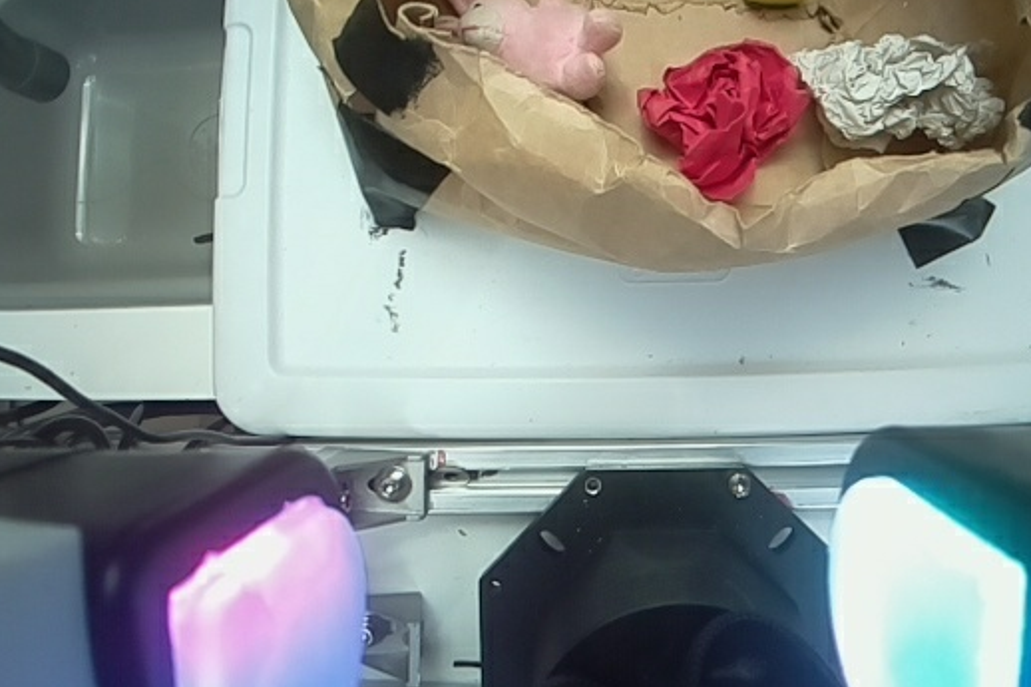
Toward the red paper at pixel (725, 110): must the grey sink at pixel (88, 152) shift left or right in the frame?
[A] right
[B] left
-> A
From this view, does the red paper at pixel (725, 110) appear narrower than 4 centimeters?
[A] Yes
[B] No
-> B
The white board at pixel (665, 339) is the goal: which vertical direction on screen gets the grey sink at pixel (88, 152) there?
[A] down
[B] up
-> A
